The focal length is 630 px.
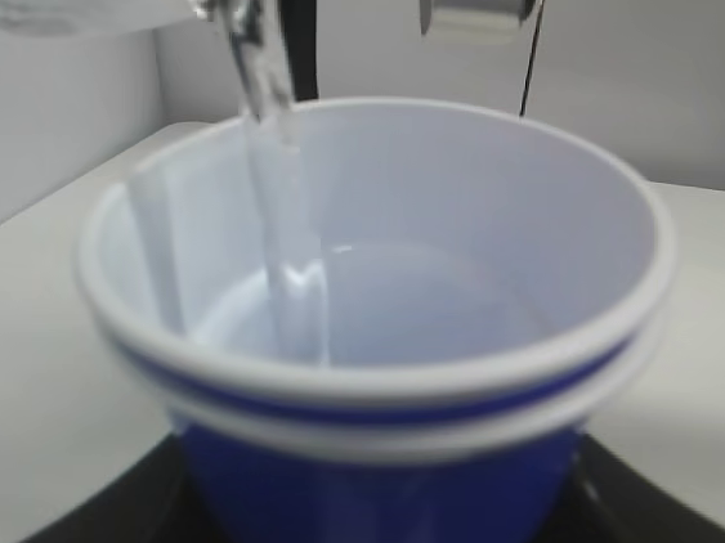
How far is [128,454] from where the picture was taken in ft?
0.985

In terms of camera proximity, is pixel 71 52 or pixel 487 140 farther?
pixel 71 52

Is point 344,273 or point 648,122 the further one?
point 648,122

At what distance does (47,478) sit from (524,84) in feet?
1.640

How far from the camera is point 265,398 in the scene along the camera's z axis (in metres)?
0.065

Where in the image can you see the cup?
(375, 358)

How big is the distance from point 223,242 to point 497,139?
0.051m

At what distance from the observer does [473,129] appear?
0.113 metres

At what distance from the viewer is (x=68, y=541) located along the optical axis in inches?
2.74

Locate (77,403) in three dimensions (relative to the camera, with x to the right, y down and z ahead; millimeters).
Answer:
(-145, 67, 326)

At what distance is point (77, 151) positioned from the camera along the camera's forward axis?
563 mm

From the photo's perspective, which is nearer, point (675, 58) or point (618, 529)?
point (618, 529)

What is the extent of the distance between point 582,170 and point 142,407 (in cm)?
28.2

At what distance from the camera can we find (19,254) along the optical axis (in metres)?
0.447

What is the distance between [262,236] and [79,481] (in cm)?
22.6

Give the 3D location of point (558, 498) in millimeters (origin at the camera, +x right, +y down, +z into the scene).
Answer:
(26, 30, 85)

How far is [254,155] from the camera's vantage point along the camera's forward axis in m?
0.109

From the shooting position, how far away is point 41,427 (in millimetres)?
311
